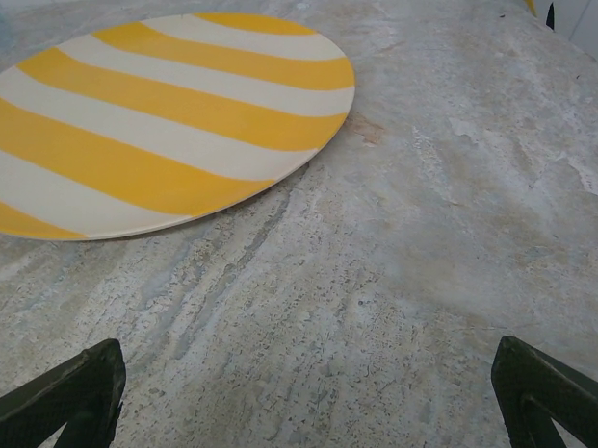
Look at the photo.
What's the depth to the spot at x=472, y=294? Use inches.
5.7 inches

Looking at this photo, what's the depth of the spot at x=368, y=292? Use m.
0.147 meters

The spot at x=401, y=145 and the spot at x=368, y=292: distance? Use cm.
9.7 centimeters

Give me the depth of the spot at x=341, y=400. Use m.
0.121 meters

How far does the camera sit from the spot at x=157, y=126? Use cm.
22.5 centimeters

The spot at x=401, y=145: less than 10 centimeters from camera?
No

